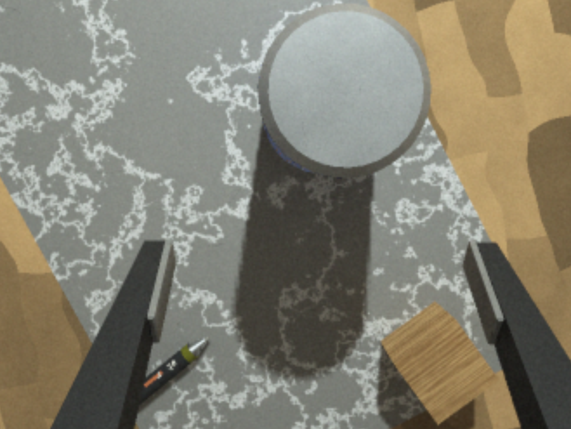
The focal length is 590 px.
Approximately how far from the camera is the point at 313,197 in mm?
341

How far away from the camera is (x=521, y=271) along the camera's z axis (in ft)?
1.141

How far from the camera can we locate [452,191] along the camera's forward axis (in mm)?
343

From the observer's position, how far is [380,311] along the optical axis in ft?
1.142

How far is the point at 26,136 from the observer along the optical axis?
33.5 centimetres

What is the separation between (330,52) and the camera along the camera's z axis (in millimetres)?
214

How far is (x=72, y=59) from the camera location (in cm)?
33.2

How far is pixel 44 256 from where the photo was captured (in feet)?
1.120
